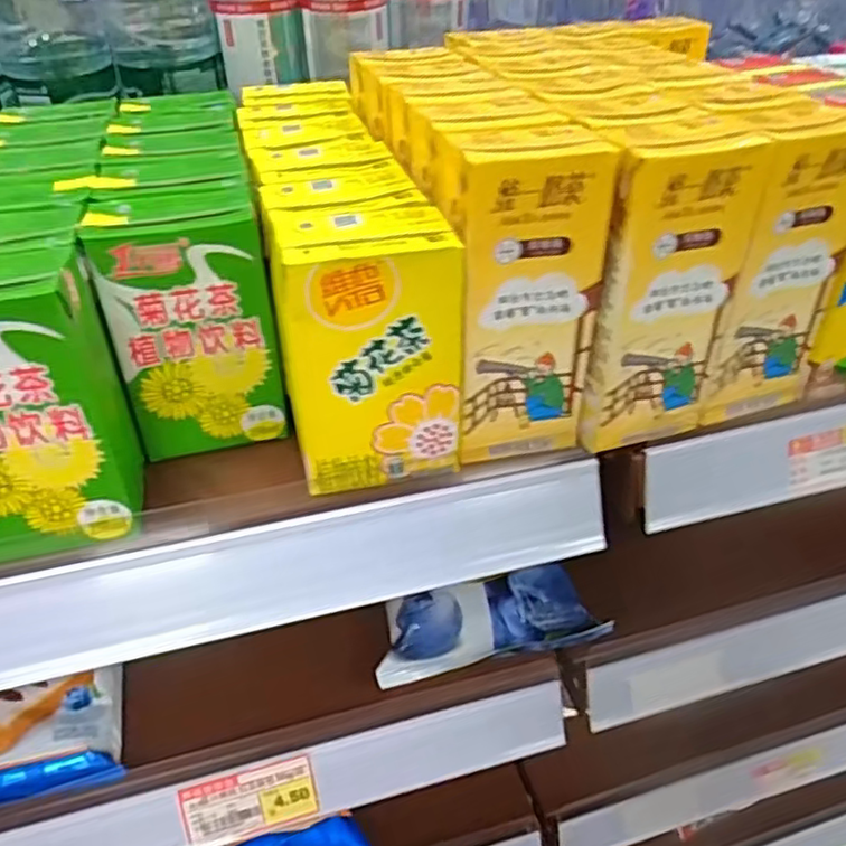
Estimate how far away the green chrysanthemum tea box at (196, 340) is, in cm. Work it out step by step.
Edge pixels: (156, 189), (205, 452)
Actual size ≈ 11.7 cm
Size in the image = √((205 - 156)² + (452 - 189)²) = 268 px
Focal length ≈ 740 px
Depth = focal length · actual size / size in the image = 740 · 11.7 / 268 = 32.3 cm
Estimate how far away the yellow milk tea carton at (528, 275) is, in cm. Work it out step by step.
Edge pixels: (523, 127), (545, 452)
Actual size ≈ 13.6 cm
Size in the image = √((545 - 523)² + (452 - 127)²) = 326 px
Depth = focal length · actual size / size in the image = 740 · 13.6 / 326 = 30.9 cm
